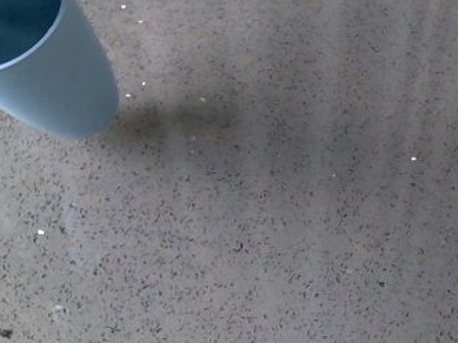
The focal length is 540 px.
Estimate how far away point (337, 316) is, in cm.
31.3
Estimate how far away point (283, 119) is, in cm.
40.8
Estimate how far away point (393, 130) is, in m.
0.405
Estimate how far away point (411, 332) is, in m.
0.306
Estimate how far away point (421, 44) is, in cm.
47.1
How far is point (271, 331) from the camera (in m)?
0.304
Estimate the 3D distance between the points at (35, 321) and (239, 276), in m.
0.118
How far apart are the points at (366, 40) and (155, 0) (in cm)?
20.0
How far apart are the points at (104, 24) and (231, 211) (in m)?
0.239
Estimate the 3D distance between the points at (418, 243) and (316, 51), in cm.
19.4
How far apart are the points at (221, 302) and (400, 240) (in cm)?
11.9
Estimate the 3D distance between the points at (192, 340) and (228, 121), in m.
0.165
